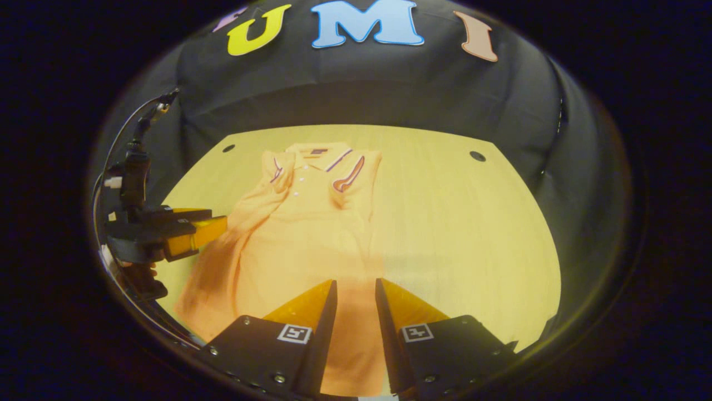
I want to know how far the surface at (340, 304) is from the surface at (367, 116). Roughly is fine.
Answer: The direct distance between the surface at (340, 304) and the surface at (367, 116) works out to 603mm.
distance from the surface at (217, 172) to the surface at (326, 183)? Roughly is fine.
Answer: The surface at (217, 172) and the surface at (326, 183) sit about 372mm from each other.
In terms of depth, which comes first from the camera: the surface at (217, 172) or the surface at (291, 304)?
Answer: Of the surface at (217, 172) and the surface at (291, 304), the lower depth value goes to the surface at (291, 304).
